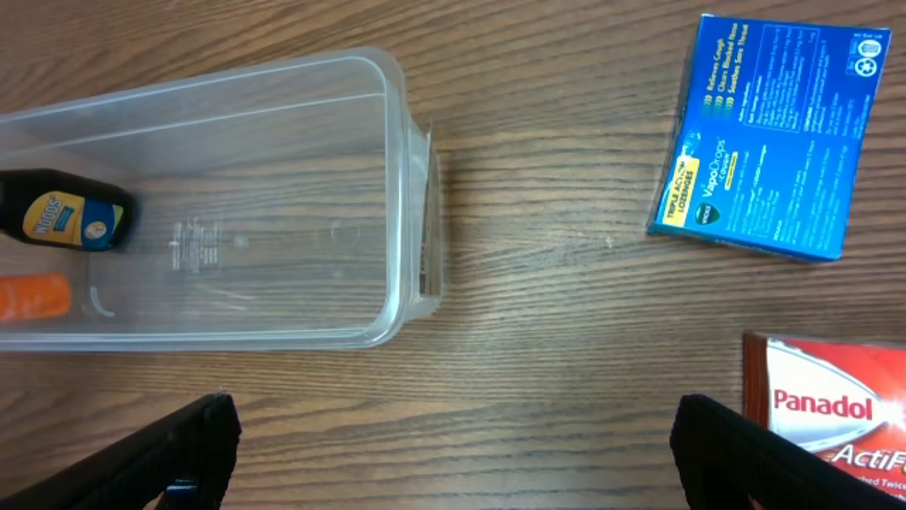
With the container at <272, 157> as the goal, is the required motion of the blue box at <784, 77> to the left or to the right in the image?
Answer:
left
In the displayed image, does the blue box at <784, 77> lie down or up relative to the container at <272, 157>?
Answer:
up
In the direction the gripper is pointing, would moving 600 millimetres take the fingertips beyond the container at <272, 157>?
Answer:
yes
